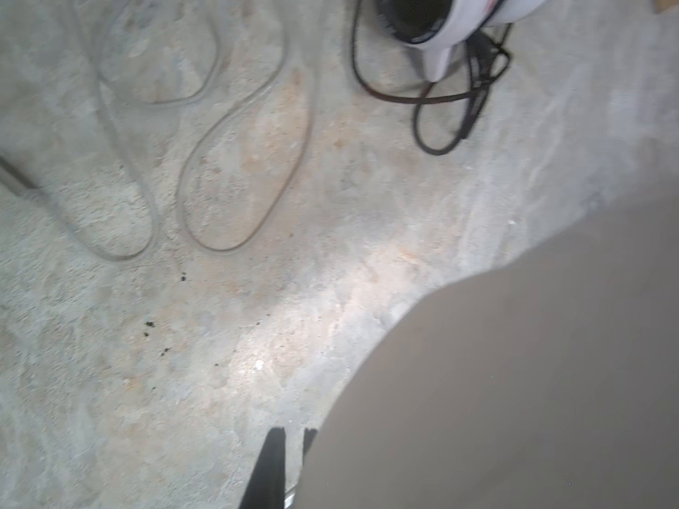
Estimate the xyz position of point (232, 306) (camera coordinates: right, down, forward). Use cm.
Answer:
(-9.7, 4.4, 26.1)

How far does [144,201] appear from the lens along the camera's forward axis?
22.6cm

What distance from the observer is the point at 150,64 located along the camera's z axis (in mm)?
219

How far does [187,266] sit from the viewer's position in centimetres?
24.3

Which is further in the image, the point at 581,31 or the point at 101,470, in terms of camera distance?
the point at 581,31

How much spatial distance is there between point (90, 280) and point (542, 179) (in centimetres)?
45.7

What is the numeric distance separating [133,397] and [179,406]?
0.129ft

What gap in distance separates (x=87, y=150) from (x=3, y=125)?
54 millimetres

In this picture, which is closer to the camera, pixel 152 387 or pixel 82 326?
pixel 82 326

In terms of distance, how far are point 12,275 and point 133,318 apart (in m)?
0.09

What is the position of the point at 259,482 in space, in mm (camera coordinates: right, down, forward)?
(-19, 51, 69)

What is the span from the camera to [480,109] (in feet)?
1.08

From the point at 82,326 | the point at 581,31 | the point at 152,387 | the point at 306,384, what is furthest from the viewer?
the point at 581,31

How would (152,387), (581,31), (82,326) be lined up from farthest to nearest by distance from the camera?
(581,31) → (152,387) → (82,326)

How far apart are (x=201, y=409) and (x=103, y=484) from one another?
0.10 metres

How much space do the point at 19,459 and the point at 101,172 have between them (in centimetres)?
23.1

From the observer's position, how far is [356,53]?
0.922 ft

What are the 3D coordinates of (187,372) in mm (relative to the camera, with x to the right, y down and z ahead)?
(-136, 99, 252)

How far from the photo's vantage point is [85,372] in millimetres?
220

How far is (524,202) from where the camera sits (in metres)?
0.37

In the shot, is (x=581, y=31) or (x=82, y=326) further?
(x=581, y=31)

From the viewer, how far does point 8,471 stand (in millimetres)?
203

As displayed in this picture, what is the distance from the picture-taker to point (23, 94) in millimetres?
189
